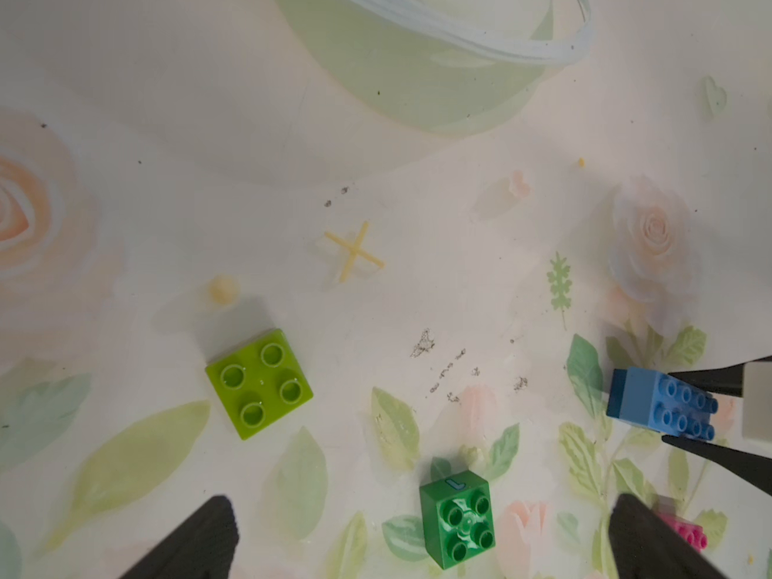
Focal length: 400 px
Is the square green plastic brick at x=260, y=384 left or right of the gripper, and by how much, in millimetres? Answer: left: 68 mm
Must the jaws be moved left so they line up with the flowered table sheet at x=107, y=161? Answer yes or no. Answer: yes
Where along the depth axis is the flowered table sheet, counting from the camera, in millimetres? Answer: approximately 161 mm
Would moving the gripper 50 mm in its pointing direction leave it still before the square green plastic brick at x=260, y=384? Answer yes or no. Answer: yes
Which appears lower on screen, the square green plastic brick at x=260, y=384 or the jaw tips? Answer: the jaw tips
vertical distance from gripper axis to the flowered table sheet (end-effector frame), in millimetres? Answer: up: 61 mm
